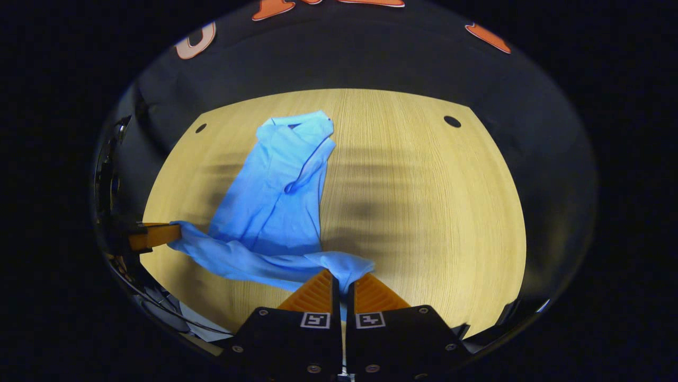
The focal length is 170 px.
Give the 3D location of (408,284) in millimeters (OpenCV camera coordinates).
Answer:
(98, 144, 198)

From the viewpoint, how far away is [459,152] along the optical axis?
30.4 centimetres

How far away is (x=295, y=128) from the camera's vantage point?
36.0cm

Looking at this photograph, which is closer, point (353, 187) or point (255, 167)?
point (353, 187)

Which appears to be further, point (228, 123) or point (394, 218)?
point (228, 123)

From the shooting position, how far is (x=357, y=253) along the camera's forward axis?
0.754 feet

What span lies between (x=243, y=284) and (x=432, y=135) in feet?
1.678

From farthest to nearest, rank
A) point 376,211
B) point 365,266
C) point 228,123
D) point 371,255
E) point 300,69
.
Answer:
point 228,123, point 300,69, point 376,211, point 371,255, point 365,266

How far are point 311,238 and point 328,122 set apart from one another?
0.289 m

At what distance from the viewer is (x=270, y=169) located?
0.312 metres

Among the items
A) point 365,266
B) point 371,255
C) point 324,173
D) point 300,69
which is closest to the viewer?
point 365,266

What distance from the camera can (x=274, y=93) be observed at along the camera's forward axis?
458 mm

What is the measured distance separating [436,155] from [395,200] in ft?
0.520

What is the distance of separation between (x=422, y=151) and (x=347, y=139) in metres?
0.161

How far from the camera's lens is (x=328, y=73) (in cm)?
37.1

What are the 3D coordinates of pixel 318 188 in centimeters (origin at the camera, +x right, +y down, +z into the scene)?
(-3.5, -1.3, 27.9)

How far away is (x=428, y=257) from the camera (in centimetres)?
21.3

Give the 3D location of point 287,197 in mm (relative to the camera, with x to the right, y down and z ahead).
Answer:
(-88, 3, 277)

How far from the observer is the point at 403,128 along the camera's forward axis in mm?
351

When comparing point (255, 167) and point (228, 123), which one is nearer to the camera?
point (255, 167)

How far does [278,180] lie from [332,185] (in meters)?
0.100

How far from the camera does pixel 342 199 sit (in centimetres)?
27.4

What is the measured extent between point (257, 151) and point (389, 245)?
349mm
